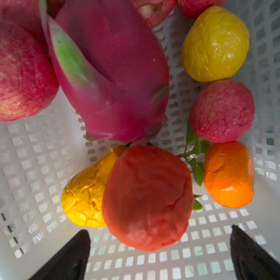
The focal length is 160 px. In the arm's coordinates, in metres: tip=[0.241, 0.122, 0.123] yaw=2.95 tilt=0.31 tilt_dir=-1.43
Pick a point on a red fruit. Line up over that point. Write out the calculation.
Red fruit: at (148, 198)
Spot straight below the gripper: (155, 234)
Error right in the image ≈ -0.005 m
Error up in the image ≈ 0.019 m
Image right, in the arm's axes = (cos(yaw), sin(yaw)) = (cos(2.95), sin(2.95)) = (-0.982, 0.190)
Image up, in the arm's axes = (-sin(yaw), cos(yaw)) = (-0.190, -0.982)
Move = error right × image right + error up × image up = -0.005 × (-0.982, 0.190) + 0.019 × (-0.190, -0.982) = (0.001, -0.020) m
New position = tip + move = (0.241, 0.122) + (0.001, -0.020) = (0.242, 0.102) m
Length of the move = √(0.001² + (-0.020)²) = 0.02002 m
Lined up before moving (within 0.02 m)? 0.02002 ≥ 0.02, so no
